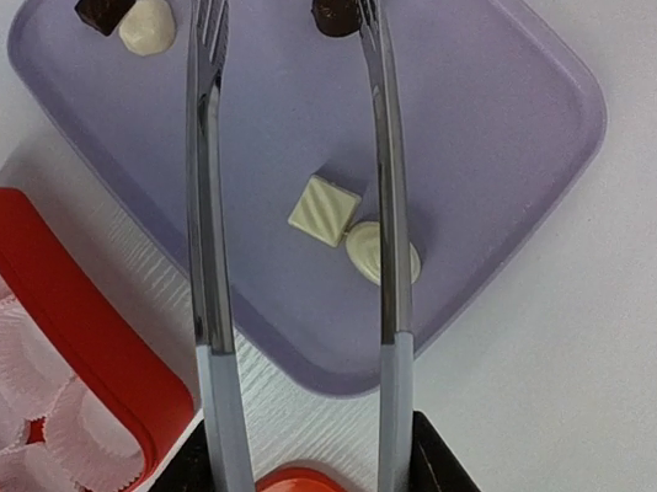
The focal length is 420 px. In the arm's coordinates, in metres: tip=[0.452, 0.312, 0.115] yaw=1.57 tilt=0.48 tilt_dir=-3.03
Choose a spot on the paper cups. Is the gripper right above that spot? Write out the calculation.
Paper cups: at (1, 351)
Going straight down, the gripper lands at: (322, 331)
Error right in the picture: about -0.192 m
Error up in the picture: about -0.021 m
Picture right, in the arm's axes = (cos(yaw), sin(yaw)) = (cos(1.57), sin(1.57)) = (0.001, 1.000)
Picture up, in the arm's axes = (-sin(yaw), cos(yaw)) = (-1.000, 0.001)
Move = error right * picture right + error up * picture up = -0.192 * (0.001, 1.000) + (-0.021) * (-1.000, 0.001) = (0.021, -0.192) m
Target = tip + move = (0.452, 0.312) + (0.021, -0.192) = (0.473, 0.120) m
Length of the move = sqrt(0.021^2 + (-0.192)^2) = 0.193 m
Lined up (within 0.02 m)? 0.193 >= 0.02, so no
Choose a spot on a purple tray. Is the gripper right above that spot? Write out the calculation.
Purple tray: at (506, 111)
Going straight down, the gripper lands at: (322, 331)
Error right in the picture: about 0.095 m
Error up in the picture: about 0.109 m
Picture right, in the arm's axes = (cos(yaw), sin(yaw)) = (cos(1.57), sin(1.57)) = (0.001, 1.000)
Picture up, in the arm's axes = (-sin(yaw), cos(yaw)) = (-1.000, 0.001)
Move = error right * picture right + error up * picture up = 0.095 * (0.001, 1.000) + 0.109 * (-1.000, 0.001) = (-0.109, 0.095) m
Target = tip + move = (0.452, 0.312) + (-0.109, 0.095) = (0.343, 0.407) m
Length of the move = sqrt((-0.109)^2 + 0.095^2) = 0.145 m
Lined up (within 0.02 m)? 0.145 >= 0.02, so no
